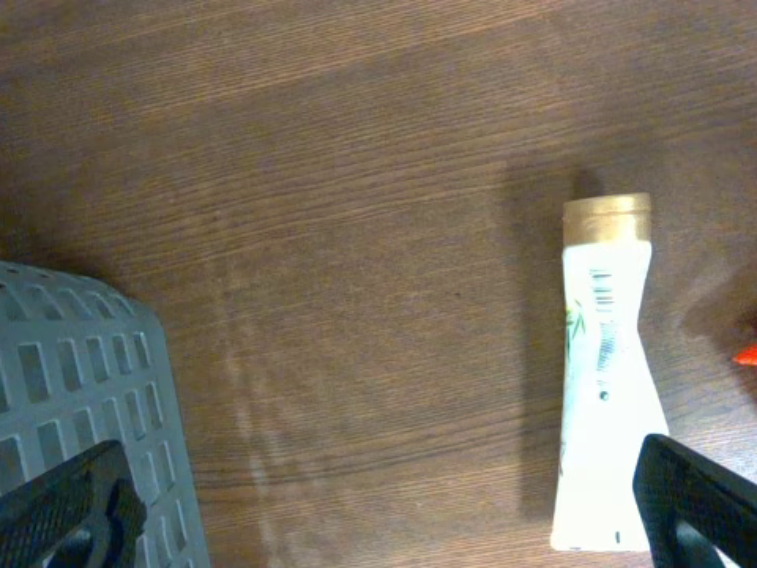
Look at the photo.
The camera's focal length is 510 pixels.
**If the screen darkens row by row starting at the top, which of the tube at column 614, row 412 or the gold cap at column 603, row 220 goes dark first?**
the gold cap

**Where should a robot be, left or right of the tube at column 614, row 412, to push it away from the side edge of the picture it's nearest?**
right

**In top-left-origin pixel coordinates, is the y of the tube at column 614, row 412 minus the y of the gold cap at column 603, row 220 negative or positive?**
positive

